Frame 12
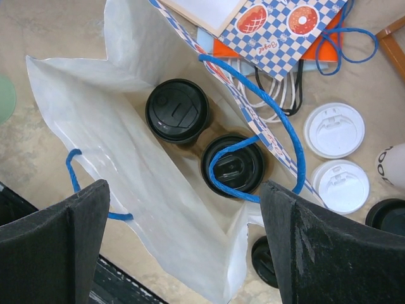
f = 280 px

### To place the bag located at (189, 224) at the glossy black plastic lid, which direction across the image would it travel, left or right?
Right.

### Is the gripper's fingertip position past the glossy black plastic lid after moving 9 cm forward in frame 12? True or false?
False.

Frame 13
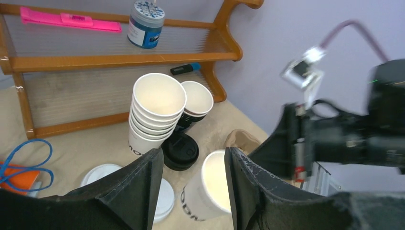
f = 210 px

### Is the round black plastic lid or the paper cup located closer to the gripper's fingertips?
The paper cup.

